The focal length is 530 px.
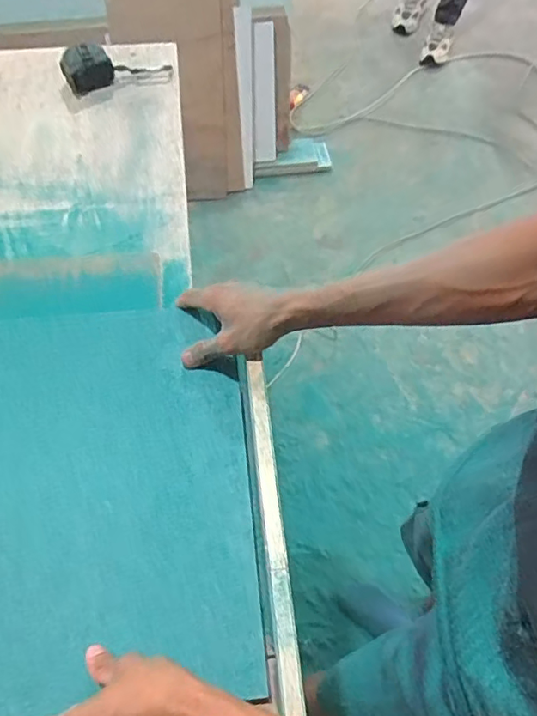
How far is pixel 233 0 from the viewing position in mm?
1554

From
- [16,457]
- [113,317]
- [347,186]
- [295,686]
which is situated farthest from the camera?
[347,186]

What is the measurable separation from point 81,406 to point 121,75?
1.897 ft

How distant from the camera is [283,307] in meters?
0.516

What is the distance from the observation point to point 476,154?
6.484 ft

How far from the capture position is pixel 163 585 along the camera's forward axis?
45.4cm

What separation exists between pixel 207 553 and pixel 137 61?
0.777 m

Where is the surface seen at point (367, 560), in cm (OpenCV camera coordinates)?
(23.7, 50.6, 124.6)

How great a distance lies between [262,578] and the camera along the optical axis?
468mm

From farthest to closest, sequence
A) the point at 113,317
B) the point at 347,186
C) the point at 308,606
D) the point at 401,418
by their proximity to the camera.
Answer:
the point at 347,186, the point at 401,418, the point at 308,606, the point at 113,317

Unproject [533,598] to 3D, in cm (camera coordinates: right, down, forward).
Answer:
(18.5, 17.3, 36.0)

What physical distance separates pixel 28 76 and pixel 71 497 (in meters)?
0.705

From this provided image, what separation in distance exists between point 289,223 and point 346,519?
3.250 ft

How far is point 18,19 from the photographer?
1.661 metres

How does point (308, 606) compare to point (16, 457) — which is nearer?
point (16, 457)

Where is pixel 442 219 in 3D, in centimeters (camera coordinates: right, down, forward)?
(57.2, -43.8, 185.5)

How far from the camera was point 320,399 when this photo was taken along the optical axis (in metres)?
1.520

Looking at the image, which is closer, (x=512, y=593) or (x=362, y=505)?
(x=512, y=593)

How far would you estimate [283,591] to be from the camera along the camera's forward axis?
1.389ft

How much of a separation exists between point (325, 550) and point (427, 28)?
1979 mm

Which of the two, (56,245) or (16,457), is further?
(56,245)

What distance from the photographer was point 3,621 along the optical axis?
432mm

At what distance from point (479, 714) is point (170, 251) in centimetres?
59.8
